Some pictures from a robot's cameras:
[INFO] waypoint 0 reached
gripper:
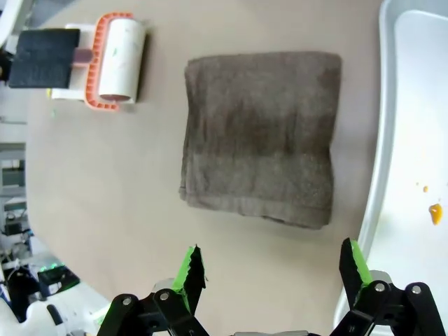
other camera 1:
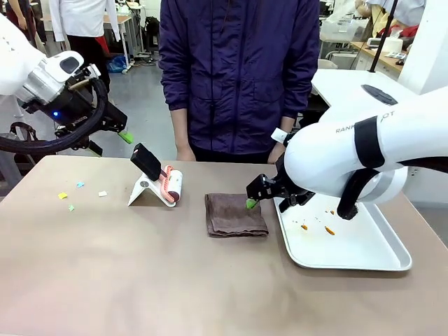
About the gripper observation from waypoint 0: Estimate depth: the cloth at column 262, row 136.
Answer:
around 22.9 centimetres
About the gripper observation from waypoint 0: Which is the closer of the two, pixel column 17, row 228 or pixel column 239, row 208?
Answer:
pixel column 239, row 208
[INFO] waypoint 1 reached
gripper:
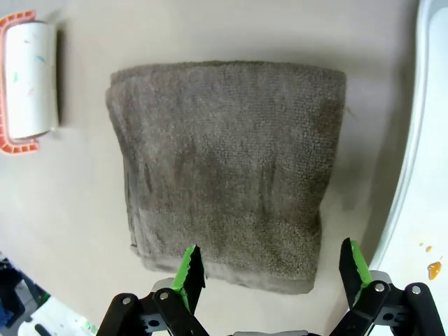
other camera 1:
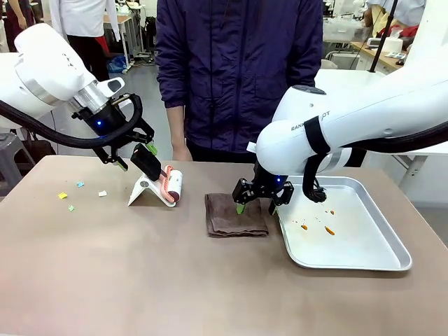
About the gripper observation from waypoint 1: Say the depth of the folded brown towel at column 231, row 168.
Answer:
around 16.4 centimetres
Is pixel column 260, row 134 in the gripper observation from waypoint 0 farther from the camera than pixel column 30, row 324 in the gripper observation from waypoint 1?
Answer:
nope
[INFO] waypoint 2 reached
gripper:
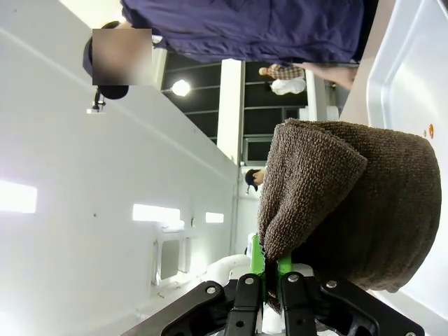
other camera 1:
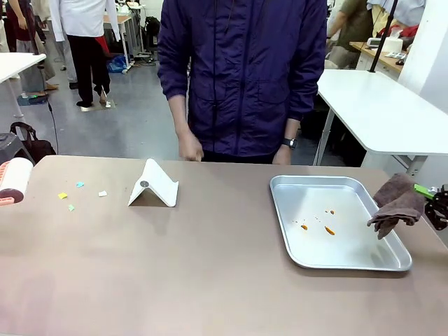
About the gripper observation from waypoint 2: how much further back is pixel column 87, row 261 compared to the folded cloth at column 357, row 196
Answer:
around 177.8 centimetres
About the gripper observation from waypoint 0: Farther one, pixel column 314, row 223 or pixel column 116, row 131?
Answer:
pixel column 116, row 131
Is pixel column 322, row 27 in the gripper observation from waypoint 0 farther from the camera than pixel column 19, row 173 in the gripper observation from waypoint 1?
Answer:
nope
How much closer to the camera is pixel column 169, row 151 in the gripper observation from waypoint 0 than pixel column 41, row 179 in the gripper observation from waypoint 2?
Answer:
121.9 centimetres
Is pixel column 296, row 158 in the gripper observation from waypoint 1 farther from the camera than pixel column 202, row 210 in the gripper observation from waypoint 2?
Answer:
nope
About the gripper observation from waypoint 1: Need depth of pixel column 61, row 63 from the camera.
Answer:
around 19.9 centimetres
